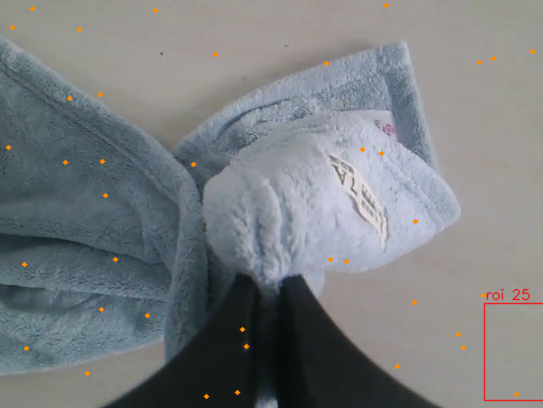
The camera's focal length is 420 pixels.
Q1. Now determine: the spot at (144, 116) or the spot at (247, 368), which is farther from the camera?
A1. the spot at (144, 116)

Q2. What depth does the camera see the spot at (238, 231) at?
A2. 0.112 metres

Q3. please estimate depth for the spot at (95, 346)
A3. 0.298 metres

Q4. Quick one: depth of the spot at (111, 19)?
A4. 0.370 metres

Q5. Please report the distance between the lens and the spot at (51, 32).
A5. 0.371 metres

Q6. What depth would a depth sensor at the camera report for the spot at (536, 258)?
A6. 0.301 metres

